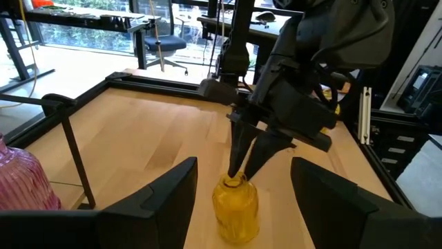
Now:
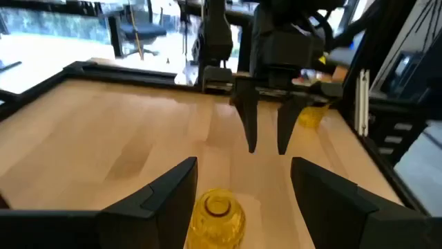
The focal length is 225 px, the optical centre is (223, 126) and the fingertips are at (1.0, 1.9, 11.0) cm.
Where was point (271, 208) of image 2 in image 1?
[279, 198]
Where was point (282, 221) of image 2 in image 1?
[288, 209]
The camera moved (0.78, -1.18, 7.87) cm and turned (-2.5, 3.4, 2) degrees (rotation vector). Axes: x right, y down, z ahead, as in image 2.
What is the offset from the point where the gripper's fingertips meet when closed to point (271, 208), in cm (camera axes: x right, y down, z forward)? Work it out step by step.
Match in image 1: (279, 198)
Lens distortion: small
Corrected for the turn = (279, 198) rotated by (2.5, -3.4, -2) degrees = (267, 185)
Parallax in y = 185 - 208 = -23 px
Pixels from centre = 185 - 126 = 59 px
Depth = (focal length * move down - pixels from centre * move ahead) / parallax = (225 * (-1.18) - 59 * 7.87) / (-23) = (-265.5 - 464.33) / (-23) = -729.83 / (-23) = 31.7 cm
Right of the camera = (x - centre x) * depth / focal length = (271 - 223) * 31.7 / 225 = 6.8 cm
Down from the camera = (y - centre y) * depth / focal length = (208 - 126) * 31.7 / 225 = 11.6 cm
From the fingertips = (right, down, depth) - fingertips = (6.8, 11.6, 31.7) - (1.0, 1.9, 11.0) = (5.8, 9.7, 20.7) cm
Between the fingers? no
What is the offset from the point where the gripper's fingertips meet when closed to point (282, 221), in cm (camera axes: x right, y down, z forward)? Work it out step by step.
Match in image 1: (288, 209)
Lens distortion: small
Corrected for the turn = (288, 209) rotated by (2.5, -3.4, -2) degrees = (276, 195)
Parallax in y = 195 - 221 = -26 px
Pixels from centre = 195 - 126 = 69 px
Depth = (focal length * move down - pixels from centre * move ahead) / parallax = (225 * (-1.18) - 69 * 7.87) / (-26) = (-265.5 - 543.03) / (-26) = -808.53 / (-26) = 31.1 cm
Right of the camera ~ 8.3 cm
Down from the camera ~ 13.2 cm
From the fingertips = (right, down, depth) - fingertips = (8.3, 13.2, 31.1) - (1.0, 1.9, 11.0) = (7.3, 11.3, 20.1) cm
Between the fingers? no
